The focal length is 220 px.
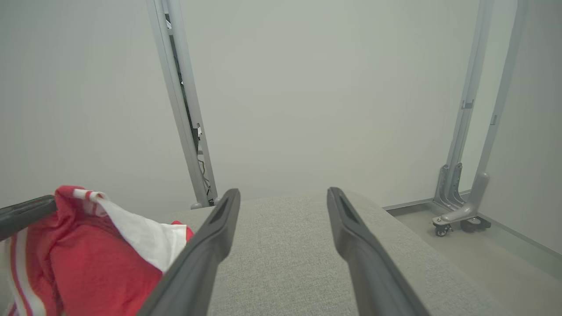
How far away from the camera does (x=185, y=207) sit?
69.9cm

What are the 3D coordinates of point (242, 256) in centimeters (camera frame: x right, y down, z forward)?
(-5.0, 13.2, 28.8)

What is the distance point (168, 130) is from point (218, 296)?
51.8 cm

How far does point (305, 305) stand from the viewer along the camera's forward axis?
0.714 ft

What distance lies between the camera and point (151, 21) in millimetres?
538

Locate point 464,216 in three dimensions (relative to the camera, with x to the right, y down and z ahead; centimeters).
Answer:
(69.3, 22.5, 79.5)

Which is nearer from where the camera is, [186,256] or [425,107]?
[186,256]

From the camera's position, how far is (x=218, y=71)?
0.61m

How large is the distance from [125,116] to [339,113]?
0.63m

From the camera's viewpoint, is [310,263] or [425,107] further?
[425,107]

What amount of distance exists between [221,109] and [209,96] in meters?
0.05

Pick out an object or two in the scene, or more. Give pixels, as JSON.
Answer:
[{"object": "garment", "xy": [87, 259]}]

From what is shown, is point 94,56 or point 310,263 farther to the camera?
point 94,56

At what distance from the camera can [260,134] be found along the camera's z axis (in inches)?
27.08

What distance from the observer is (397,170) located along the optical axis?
0.82 m

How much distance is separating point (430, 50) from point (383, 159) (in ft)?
1.27

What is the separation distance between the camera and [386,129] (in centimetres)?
75.4

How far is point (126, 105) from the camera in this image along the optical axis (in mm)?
579
